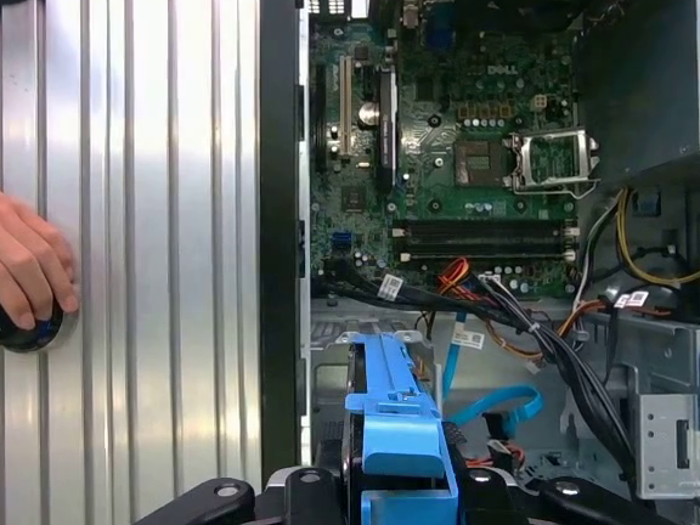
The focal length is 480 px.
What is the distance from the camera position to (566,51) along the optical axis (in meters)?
0.422

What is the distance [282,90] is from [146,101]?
234mm

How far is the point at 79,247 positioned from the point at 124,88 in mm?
150

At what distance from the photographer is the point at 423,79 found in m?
0.422

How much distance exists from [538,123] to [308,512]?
1.335ft

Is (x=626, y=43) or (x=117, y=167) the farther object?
(x=117, y=167)

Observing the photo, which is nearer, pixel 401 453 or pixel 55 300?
pixel 401 453

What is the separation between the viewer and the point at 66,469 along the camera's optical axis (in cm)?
43.3

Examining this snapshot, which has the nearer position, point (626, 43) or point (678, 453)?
point (678, 453)

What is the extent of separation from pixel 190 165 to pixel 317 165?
0.387 feet

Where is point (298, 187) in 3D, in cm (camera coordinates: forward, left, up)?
(26.6, 2.8, 4.1)

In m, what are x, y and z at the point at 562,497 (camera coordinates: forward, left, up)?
(0.105, -0.047, -0.052)

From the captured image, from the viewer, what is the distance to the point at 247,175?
0.439 m

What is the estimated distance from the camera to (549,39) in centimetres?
42.1

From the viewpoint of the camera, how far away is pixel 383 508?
0.104m

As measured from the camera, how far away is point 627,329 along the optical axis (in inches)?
13.50

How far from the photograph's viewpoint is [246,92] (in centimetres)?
43.9
